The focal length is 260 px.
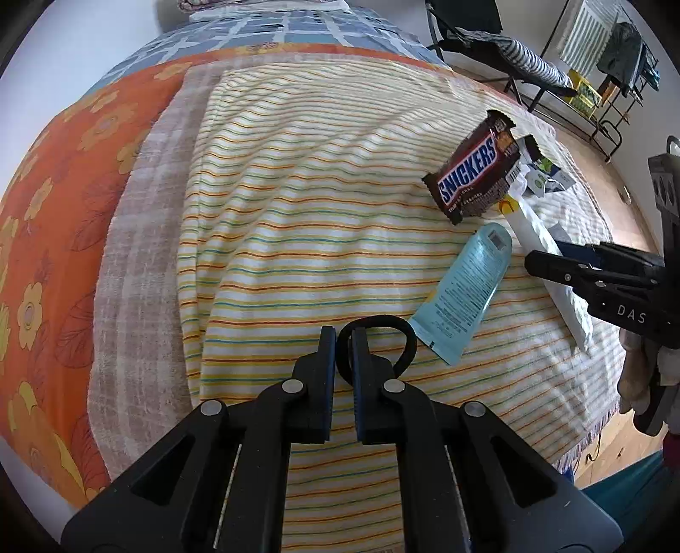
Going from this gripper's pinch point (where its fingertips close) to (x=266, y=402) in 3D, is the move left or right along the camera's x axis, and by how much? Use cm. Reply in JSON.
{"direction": "left", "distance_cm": 2.2}

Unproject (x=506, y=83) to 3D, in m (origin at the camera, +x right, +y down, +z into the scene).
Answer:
(1.211, -1.353, 1.262)

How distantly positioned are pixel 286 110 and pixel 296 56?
146 millimetres

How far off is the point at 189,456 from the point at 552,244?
0.238 metres

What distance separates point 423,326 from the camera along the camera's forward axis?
0.136 meters

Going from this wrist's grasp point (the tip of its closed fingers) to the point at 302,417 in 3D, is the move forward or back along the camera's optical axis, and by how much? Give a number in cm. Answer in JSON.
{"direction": "back", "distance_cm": 6.1}

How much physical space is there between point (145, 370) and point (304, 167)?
0.160 metres

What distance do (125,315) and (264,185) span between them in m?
0.122

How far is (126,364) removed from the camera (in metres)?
0.102

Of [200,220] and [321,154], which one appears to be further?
[321,154]

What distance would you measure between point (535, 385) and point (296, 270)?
0.177 m

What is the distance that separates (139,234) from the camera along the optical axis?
0.449ft

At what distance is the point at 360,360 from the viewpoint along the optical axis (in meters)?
0.093

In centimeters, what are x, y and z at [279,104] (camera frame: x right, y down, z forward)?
(-5.6, -15.0, 20.2)

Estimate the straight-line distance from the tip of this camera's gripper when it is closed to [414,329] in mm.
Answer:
40

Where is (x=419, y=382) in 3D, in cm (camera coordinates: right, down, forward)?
(4.1, 5.9, 12.4)

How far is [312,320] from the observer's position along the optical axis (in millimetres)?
130

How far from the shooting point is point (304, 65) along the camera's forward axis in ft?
0.801

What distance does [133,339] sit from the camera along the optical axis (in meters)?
0.109

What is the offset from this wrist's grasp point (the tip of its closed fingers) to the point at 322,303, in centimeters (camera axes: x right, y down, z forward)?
(-0.9, -1.7, 0.4)

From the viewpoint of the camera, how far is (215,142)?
17.0 centimetres

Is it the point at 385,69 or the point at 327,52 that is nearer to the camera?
the point at 385,69

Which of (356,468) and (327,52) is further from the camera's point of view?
(327,52)

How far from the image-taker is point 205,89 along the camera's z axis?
21.4cm

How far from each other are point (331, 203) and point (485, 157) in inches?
4.08

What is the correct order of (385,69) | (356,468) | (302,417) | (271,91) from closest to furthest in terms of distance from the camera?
(302,417) → (356,468) → (271,91) → (385,69)

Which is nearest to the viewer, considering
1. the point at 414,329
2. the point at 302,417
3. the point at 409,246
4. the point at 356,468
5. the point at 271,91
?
the point at 302,417
